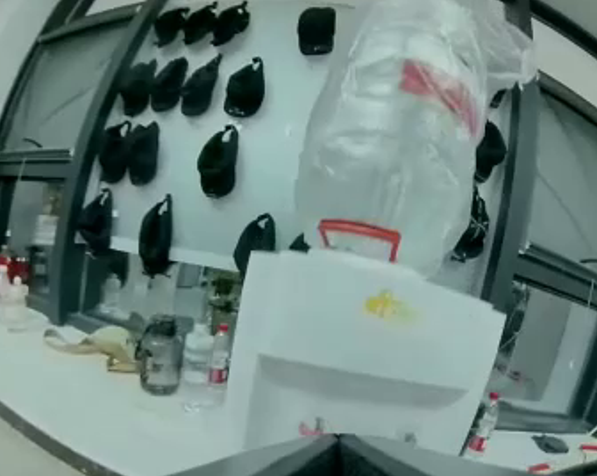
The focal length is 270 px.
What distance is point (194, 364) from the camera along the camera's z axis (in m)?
0.639

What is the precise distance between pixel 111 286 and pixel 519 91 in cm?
190.2

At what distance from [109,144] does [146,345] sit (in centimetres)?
82.8

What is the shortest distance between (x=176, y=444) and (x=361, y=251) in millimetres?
620

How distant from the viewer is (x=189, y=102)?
103.1 cm

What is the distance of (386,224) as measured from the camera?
1.055 feet

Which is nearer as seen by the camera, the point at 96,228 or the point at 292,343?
the point at 292,343

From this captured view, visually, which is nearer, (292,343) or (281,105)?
(292,343)

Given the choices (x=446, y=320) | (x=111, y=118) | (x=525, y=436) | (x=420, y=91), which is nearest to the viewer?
(x=446, y=320)

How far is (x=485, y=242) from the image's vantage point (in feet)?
2.801

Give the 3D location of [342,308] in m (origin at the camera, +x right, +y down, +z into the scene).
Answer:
(0.041, 0.066, 0.246)

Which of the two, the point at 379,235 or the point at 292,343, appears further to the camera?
the point at 379,235

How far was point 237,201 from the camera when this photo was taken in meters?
0.992

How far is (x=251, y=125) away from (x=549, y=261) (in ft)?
4.059

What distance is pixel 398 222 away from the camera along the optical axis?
0.322m

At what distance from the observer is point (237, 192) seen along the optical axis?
99.5 centimetres

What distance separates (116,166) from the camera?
1018mm

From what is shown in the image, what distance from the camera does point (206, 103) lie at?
104.2 cm

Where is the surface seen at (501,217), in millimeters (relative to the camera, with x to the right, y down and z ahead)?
(728, -109, 833)

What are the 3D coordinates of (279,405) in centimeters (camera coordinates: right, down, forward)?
(-2.6, 19.0, 26.9)

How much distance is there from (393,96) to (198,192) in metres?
0.852

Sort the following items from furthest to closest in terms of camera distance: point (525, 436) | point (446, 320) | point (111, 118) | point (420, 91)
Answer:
point (111, 118) > point (525, 436) > point (420, 91) > point (446, 320)

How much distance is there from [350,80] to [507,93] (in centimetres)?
106.4
